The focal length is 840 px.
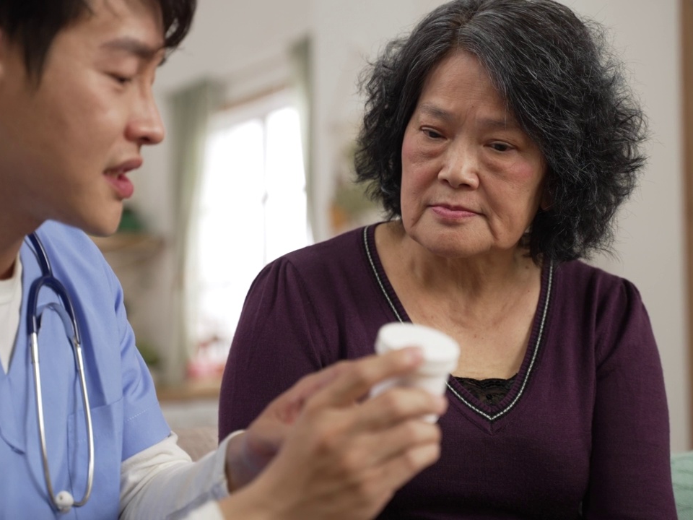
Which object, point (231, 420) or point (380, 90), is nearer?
point (231, 420)

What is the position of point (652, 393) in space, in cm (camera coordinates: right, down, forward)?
(56, 24, 155)

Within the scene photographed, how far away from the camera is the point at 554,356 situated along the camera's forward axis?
5.03 ft

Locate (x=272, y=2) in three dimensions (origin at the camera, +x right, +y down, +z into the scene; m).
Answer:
(-0.51, -1.76, 5.73)

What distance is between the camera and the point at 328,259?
1.57m

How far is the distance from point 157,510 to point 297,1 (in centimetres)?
506

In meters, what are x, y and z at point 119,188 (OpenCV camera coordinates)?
(-0.26, -0.08, 0.96)

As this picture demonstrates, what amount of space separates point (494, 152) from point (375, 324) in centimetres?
37

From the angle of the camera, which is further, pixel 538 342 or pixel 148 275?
pixel 148 275

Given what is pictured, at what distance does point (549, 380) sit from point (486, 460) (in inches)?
7.8

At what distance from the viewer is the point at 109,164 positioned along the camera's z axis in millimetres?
944

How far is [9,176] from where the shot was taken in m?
0.93

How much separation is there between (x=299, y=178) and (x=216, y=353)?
1.69m

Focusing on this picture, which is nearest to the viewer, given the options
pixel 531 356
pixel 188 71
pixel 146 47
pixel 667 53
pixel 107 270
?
pixel 146 47

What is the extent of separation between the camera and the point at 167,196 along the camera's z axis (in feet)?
23.2

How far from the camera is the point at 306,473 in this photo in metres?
0.72

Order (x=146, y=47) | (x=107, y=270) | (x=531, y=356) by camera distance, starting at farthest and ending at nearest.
(x=531, y=356)
(x=107, y=270)
(x=146, y=47)

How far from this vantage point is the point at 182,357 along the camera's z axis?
22.4 ft

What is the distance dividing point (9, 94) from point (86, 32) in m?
0.11

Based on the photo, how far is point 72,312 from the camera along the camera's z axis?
3.64ft

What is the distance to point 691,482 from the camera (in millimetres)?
1587

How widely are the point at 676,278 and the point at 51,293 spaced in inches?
114

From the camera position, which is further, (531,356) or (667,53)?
(667,53)
